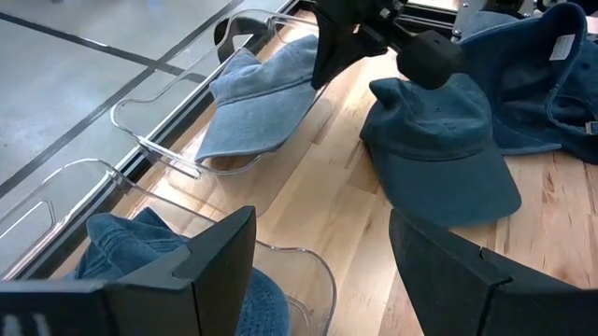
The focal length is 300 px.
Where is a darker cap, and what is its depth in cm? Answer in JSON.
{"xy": [439, 140], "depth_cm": 32.6}
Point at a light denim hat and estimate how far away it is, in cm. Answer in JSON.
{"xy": [256, 103], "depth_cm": 33.8}
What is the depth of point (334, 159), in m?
0.392
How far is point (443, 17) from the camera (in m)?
0.587
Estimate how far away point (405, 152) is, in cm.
34.5
